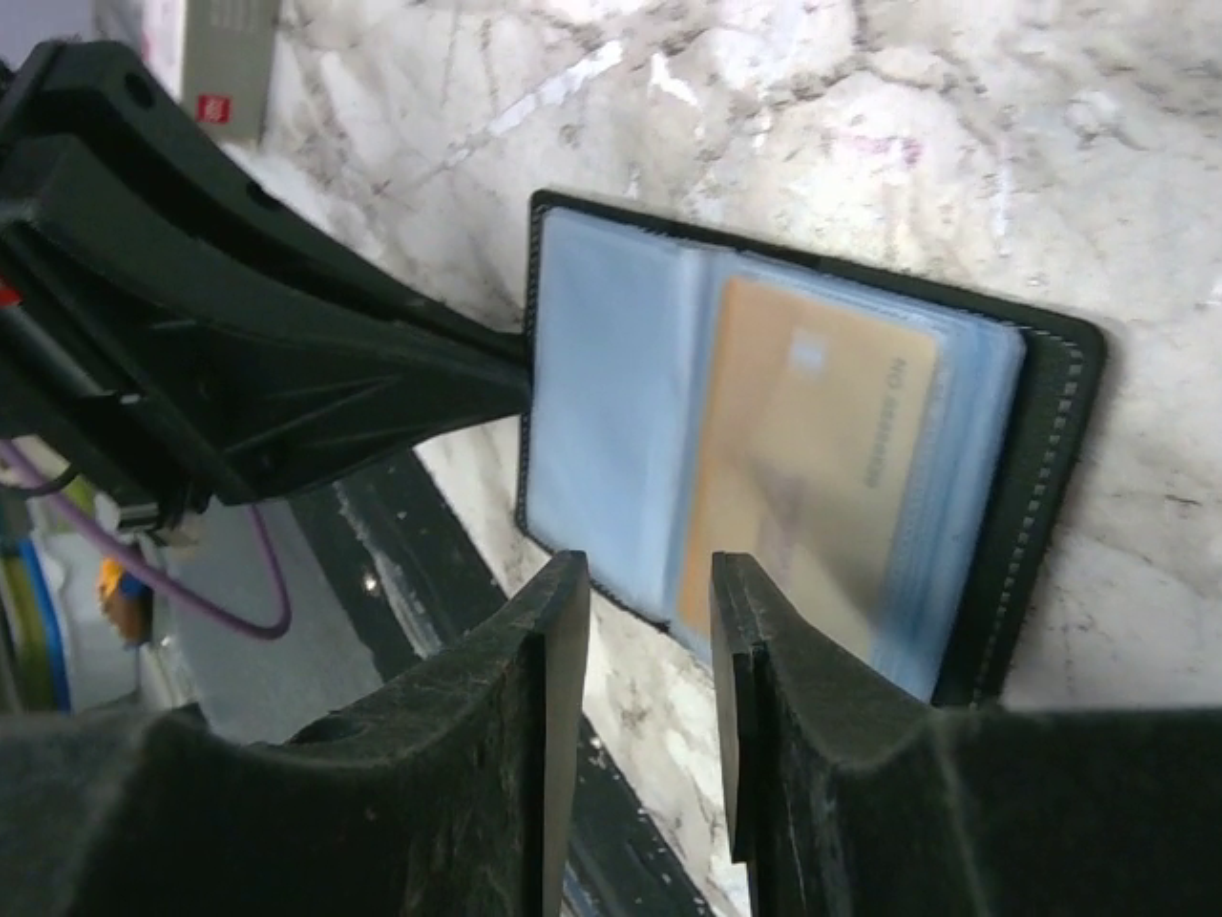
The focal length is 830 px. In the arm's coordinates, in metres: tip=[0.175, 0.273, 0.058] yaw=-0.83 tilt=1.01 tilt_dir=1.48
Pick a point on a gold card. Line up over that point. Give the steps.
Gold card: pixel (821, 367)
Where the gripper would land: (785, 526)
Offset right in the image ≈ 0.009 m
Offset up in the image ≈ 0.034 m
Image right, in the arm's axes = (cos(yaw), sin(yaw)) = (cos(-0.83), sin(-0.83)) = (0.675, -0.738)
Image up, in the arm's axes = (-sin(yaw), cos(yaw)) = (0.738, 0.675)
Move = offset right × image right + offset up × image up = 0.009 × (0.675, -0.738) + 0.034 × (0.738, 0.675) = (0.031, 0.016) m
Target = tip + move = (0.175, 0.273) + (0.031, 0.016) = (0.206, 0.289) m
Length of the move = √(0.031² + 0.016²) = 0.035 m
Lined up before moving (within 0.02 m)? 0.035 ≥ 0.02, so no
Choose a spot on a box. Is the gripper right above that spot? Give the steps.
Box: pixel (209, 37)
Where the gripper would land: (785, 526)
Offset right in the image ≈ -0.287 m
Offset up in the image ≈ 0.153 m
Image right, in the arm's axes = (cos(yaw), sin(yaw)) = (cos(-0.83), sin(-0.83)) = (0.675, -0.738)
Image up, in the arm's axes = (-sin(yaw), cos(yaw)) = (0.738, 0.675)
Move = offset right × image right + offset up × image up = -0.287 × (0.675, -0.738) + 0.153 × (0.738, 0.675) = (-0.081, 0.315) m
Target = tip + move = (0.175, 0.273) + (-0.081, 0.315) = (0.094, 0.588) m
Length of the move = √((-0.081)² + 0.315²) = 0.325 m
Lined up (within 0.02 m)? 0.325 ≥ 0.02, so no
